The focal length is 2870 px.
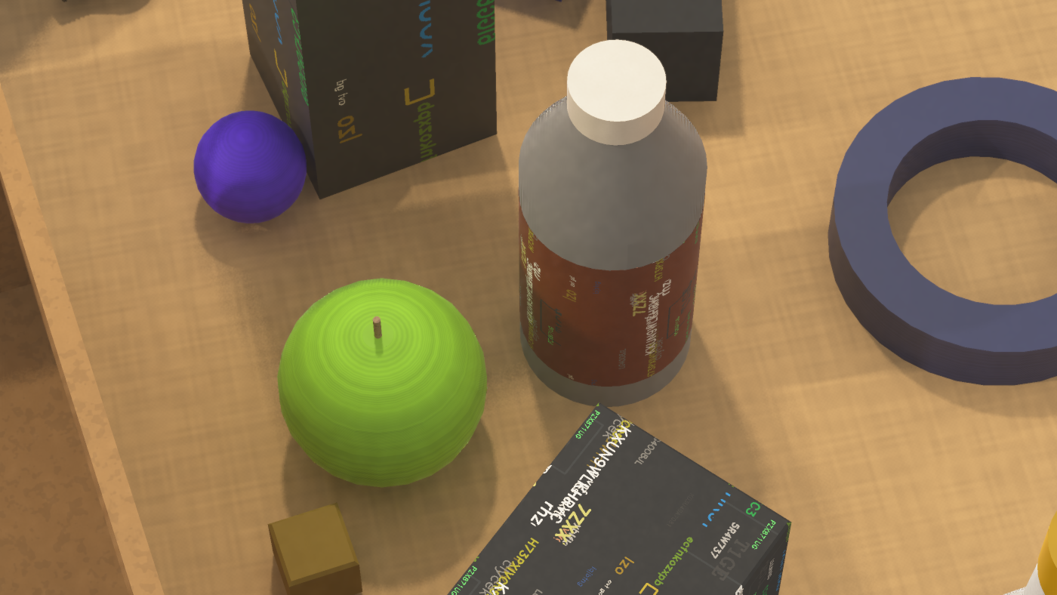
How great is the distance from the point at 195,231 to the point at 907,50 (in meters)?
0.271

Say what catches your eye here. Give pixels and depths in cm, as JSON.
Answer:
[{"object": "ball", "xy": [250, 167], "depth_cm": 99.3}]

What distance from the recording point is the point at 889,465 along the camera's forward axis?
976 millimetres

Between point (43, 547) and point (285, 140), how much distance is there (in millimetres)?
164

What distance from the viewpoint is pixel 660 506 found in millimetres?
789

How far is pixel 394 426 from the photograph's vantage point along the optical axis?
92.4 centimetres

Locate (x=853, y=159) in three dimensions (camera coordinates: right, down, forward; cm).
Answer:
(11.4, -4.9, 101.0)

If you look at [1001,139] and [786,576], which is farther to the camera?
[1001,139]

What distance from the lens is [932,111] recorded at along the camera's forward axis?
102.0 cm

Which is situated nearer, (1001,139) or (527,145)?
(527,145)

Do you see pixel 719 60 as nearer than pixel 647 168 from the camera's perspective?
No

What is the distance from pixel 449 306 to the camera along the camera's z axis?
3.112ft

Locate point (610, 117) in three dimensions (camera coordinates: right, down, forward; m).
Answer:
(0.025, -0.054, 0.862)

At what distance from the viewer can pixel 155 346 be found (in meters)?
1.000

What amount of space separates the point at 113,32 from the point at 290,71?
0.360ft

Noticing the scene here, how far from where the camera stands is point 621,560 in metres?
0.781

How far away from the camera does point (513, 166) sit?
1037 mm

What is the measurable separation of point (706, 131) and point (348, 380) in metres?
0.193
